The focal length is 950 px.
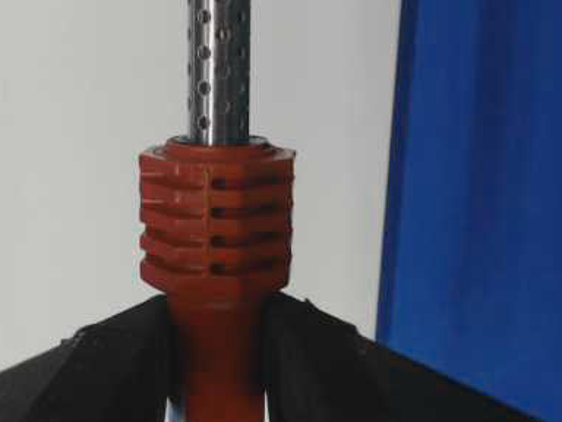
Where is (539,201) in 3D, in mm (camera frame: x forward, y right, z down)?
(349, 93, -3)

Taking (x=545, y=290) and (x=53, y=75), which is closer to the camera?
(x=53, y=75)

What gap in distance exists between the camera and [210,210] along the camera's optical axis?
0.146m

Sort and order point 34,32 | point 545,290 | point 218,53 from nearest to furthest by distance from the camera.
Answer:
point 218,53
point 34,32
point 545,290

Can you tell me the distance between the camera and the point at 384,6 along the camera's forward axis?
12.19 inches

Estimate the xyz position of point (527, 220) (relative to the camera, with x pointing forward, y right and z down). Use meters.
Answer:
(0.351, 0.089, 0.004)

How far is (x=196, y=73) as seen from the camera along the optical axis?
151mm

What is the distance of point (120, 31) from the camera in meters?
0.290

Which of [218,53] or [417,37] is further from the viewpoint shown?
[417,37]

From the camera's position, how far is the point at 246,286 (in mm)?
149

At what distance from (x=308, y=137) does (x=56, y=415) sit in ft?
0.772

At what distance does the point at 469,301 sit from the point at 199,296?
0.226m

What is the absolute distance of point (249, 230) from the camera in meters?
0.148

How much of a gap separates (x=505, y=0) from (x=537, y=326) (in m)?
0.126

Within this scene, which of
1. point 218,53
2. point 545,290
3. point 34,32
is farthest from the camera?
point 545,290

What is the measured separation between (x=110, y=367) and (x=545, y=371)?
0.992 feet

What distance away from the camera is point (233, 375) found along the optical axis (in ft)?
0.498

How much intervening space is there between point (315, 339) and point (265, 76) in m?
0.196

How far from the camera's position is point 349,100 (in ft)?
1.041

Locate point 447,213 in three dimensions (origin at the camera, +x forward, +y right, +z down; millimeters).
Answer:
(342, 59, 1)

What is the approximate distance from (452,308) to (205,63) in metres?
0.229

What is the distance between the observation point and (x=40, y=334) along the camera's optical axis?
0.316 m
